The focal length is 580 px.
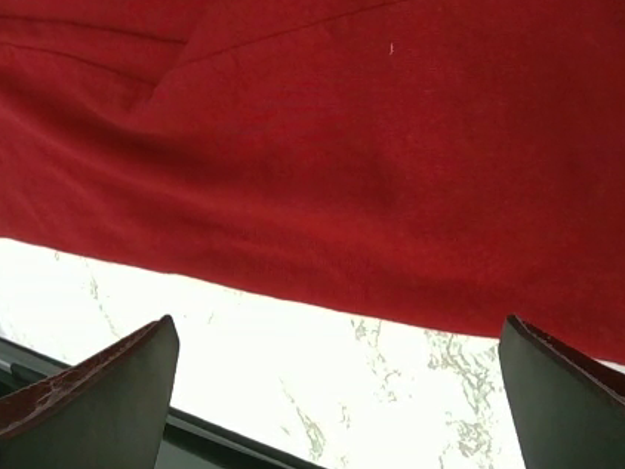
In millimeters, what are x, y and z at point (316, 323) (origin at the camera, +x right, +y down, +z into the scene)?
(2, 41, 264)

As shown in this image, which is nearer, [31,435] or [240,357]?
[31,435]

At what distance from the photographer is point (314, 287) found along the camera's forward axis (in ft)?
0.822

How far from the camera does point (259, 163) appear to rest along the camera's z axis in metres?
0.241

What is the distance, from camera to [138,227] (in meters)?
0.311

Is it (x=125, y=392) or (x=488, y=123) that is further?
(x=488, y=123)

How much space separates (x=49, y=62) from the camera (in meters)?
0.302

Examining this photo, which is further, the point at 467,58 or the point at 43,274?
the point at 43,274

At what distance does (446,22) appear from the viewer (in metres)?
0.174

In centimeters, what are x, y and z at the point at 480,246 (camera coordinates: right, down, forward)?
(5.7, 0.4, 19.5)

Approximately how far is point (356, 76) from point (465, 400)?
13.2 cm

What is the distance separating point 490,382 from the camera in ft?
0.710

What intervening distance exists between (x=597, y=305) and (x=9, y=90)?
31.7cm

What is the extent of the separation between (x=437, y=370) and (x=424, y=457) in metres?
0.051

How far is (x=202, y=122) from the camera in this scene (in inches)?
9.85

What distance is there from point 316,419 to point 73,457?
0.688 feet

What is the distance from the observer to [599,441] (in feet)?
0.295

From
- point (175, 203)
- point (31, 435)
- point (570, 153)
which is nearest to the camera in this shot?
point (31, 435)

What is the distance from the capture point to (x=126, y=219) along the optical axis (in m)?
0.315

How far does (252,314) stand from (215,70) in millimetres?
120

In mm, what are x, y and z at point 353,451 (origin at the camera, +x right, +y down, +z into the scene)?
(20, 108, 283)

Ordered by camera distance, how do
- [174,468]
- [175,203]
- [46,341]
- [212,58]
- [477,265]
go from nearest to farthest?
[477,265] → [212,58] → [175,203] → [174,468] → [46,341]

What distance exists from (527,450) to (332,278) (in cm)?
12.6
